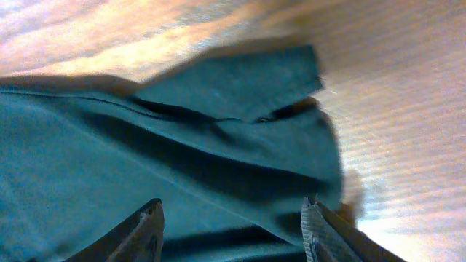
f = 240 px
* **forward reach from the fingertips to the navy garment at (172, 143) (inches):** 3
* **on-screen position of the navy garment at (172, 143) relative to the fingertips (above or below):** above
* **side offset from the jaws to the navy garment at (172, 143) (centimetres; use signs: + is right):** -4
